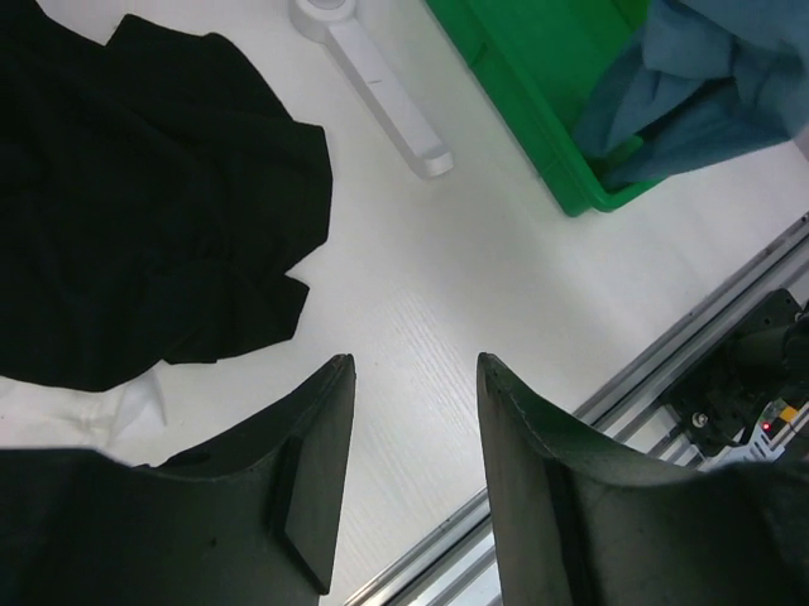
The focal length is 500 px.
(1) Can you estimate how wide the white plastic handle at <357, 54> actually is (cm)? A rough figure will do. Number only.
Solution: 3
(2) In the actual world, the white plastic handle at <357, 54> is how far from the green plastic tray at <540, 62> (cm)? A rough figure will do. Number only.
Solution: 19
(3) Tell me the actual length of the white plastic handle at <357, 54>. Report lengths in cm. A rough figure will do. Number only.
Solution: 16
